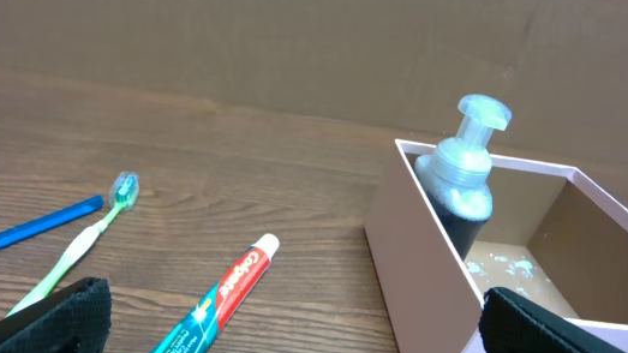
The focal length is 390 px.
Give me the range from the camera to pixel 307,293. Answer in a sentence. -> Looking through the camera, pixel 307,293 is about 31.6 cm away.
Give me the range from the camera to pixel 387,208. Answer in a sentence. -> Looking through the camera, pixel 387,208 is about 34.0 cm away.
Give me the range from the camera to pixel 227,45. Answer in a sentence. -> Looking through the camera, pixel 227,45 is about 54.1 cm away.
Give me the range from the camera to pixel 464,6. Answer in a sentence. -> Looking through the camera, pixel 464,6 is about 54.0 cm away.
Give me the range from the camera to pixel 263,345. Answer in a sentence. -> Looking through the camera, pixel 263,345 is about 27.0 cm away.
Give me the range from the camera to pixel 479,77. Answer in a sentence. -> Looking through the camera, pixel 479,77 is about 60.1 cm away.
